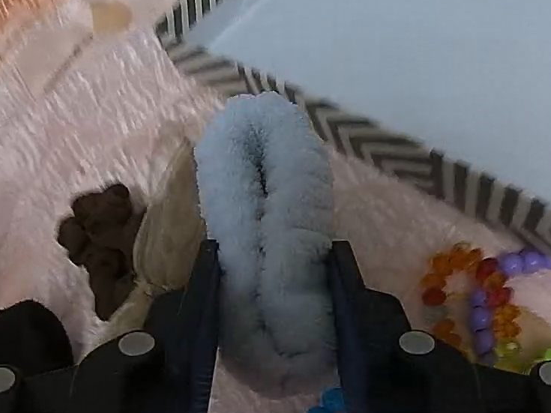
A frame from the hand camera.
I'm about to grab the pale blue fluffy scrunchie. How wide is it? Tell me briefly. Close to 0.028 meters.
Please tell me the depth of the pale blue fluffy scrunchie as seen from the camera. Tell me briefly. Looks like 0.126 meters.
